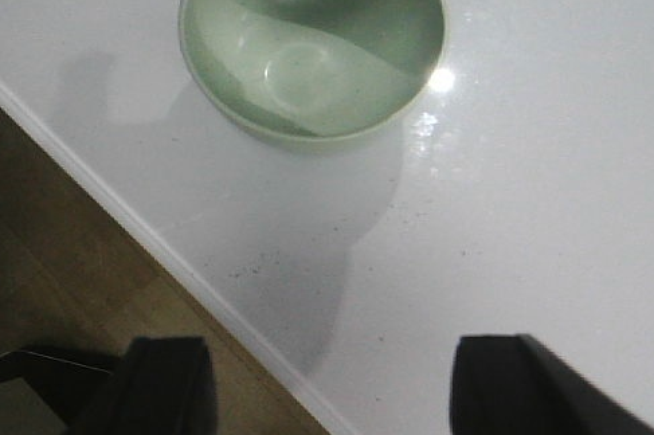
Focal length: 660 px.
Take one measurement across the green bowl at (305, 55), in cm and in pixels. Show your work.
Real size ≈ 12.6 cm
Edges: (182, 41), (441, 47)
Apparent size = √((441 - 182)² + (47 - 41)²) = 259 px
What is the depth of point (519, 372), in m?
0.10
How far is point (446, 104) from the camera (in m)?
0.38
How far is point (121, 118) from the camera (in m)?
0.38
